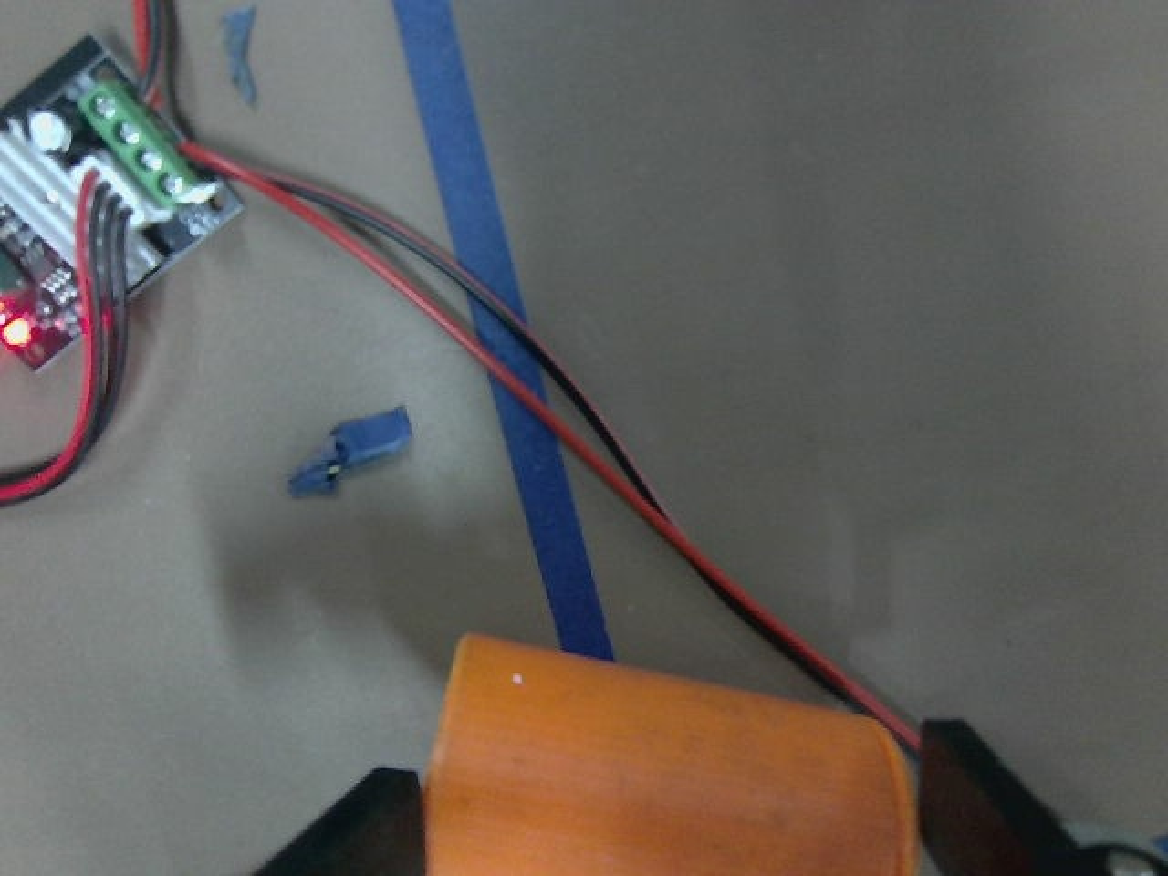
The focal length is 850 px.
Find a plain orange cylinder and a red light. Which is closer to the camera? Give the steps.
Plain orange cylinder: at (573, 765), depth ≈ 13.3 cm
Red light: at (19, 333), depth ≈ 15.3 cm
Depths: 13.3 < 15.3
Answer: plain orange cylinder
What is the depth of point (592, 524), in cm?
16.8
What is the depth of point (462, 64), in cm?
15.4
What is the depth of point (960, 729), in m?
0.140
